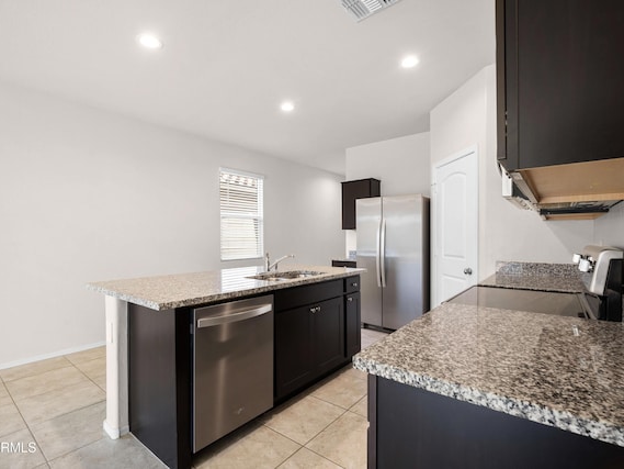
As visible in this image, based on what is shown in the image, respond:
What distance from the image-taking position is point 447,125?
133 inches

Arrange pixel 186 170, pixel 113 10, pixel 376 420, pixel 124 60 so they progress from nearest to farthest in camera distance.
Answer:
pixel 376 420 < pixel 113 10 < pixel 124 60 < pixel 186 170

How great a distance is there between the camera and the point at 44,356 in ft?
10.3

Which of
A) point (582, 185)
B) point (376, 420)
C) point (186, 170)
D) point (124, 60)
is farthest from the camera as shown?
point (186, 170)

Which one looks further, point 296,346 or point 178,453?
point 296,346

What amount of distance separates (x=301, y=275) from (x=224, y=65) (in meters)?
2.02

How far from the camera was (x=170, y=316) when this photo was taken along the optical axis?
1.57m

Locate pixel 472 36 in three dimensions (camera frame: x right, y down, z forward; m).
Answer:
(1.22, -1.51, 2.36)

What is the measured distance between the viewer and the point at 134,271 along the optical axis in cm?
380

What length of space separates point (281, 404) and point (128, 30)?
117 inches

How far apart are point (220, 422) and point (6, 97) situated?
3.64 meters

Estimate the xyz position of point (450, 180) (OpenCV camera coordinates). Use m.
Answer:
(1.50, -0.58, 3.36)

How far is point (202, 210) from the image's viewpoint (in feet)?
14.9

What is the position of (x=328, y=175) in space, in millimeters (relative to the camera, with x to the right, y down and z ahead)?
(376, -1360, 7068)

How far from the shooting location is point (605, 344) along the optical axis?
880mm

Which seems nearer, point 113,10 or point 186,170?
point 113,10

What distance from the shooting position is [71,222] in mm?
3326

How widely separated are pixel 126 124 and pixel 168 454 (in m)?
3.63

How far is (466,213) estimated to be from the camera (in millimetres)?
3088

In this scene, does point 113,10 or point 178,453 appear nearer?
point 178,453

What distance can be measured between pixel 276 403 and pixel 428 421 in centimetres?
169

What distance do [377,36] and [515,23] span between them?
1965 mm

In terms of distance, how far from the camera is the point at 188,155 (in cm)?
438
